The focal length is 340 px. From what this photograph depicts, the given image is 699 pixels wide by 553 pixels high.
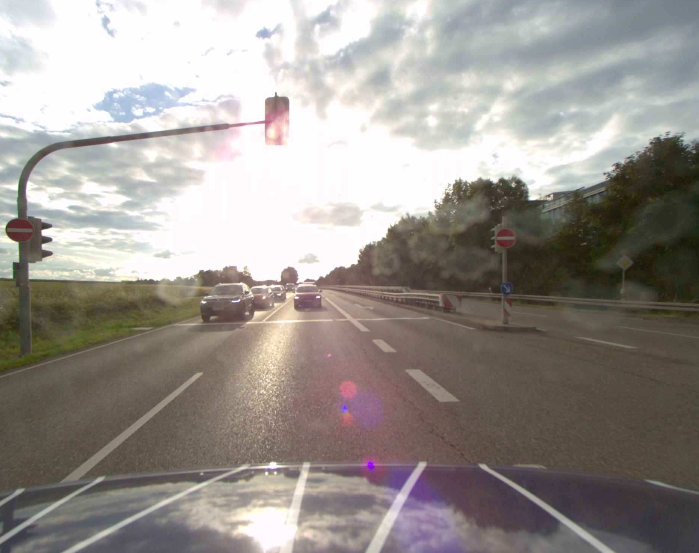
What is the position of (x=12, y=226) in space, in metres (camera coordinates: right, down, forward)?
(-8.16, -1.21, 7.39)

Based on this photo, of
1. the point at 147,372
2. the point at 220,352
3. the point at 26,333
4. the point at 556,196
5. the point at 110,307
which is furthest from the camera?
the point at 556,196

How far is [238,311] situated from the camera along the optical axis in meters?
14.1

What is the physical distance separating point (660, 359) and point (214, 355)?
371 inches

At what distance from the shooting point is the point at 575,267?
37.6 m

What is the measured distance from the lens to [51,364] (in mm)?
6878

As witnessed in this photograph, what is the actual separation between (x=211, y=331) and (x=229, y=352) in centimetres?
430

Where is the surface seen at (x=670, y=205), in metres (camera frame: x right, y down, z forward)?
(14.43, -3.16, 17.78)

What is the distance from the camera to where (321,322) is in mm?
14409

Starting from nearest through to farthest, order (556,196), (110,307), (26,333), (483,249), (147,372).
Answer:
(147,372)
(26,333)
(110,307)
(483,249)
(556,196)

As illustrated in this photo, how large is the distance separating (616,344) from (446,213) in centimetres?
3423

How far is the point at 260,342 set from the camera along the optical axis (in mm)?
9429

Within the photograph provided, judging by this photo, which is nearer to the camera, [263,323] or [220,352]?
[220,352]

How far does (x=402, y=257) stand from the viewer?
198 feet

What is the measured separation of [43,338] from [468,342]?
14.2m

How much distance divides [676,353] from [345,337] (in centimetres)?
764

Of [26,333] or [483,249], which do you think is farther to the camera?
[483,249]

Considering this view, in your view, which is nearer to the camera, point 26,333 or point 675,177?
point 26,333

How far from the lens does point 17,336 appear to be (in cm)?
1029

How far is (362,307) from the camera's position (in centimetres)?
2277

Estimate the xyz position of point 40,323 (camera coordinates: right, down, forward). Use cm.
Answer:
(-1154, 176, 1136)

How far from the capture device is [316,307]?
23256 millimetres

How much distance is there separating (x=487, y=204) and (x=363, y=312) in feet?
72.0
